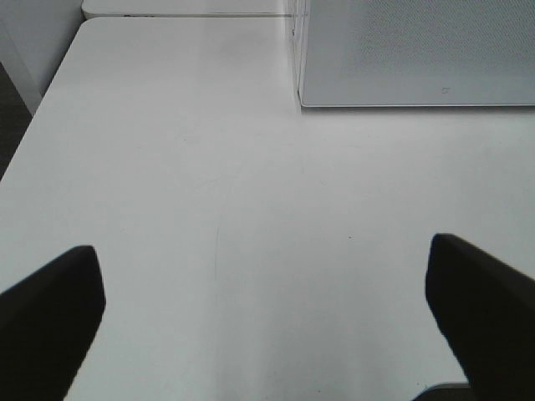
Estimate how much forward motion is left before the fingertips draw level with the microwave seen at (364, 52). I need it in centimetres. 39.1 centimetres
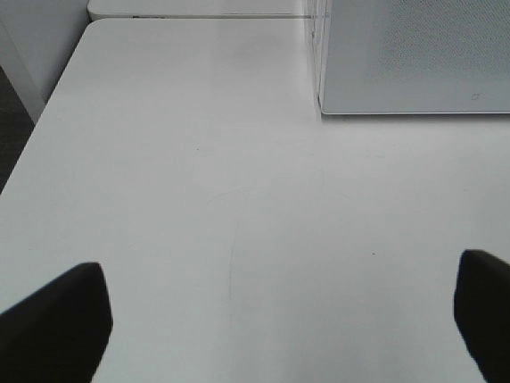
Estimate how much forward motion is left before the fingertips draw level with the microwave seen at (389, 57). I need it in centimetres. 39.2 centimetres
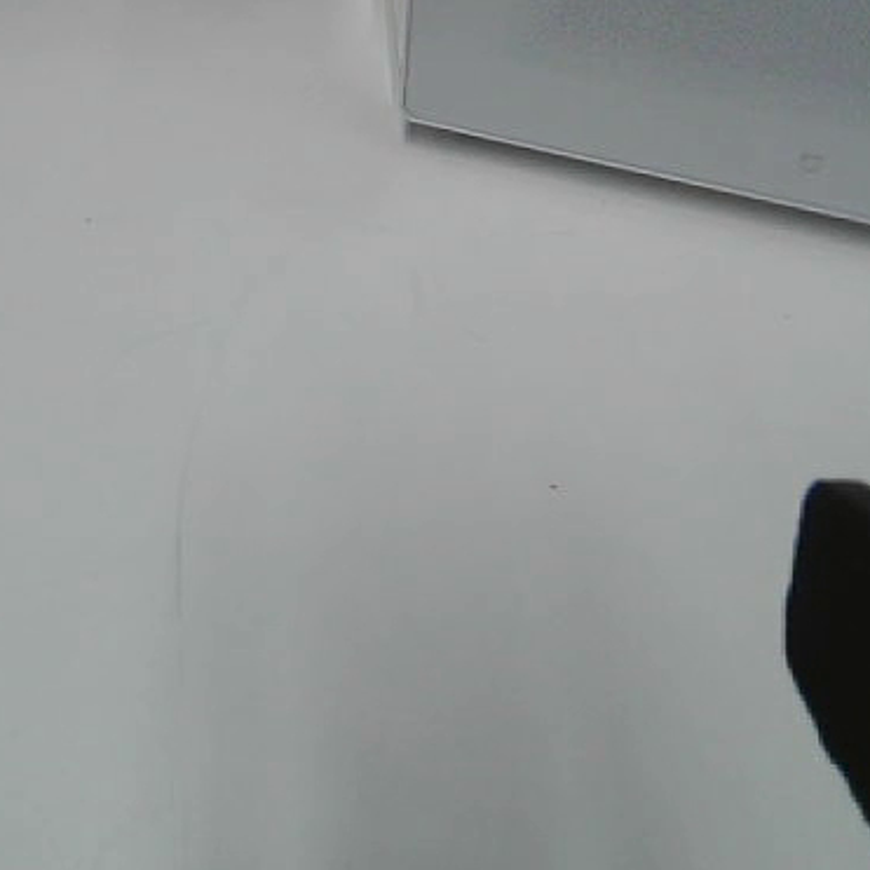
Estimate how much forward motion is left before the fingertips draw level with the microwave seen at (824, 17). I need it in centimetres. 34.5 centimetres
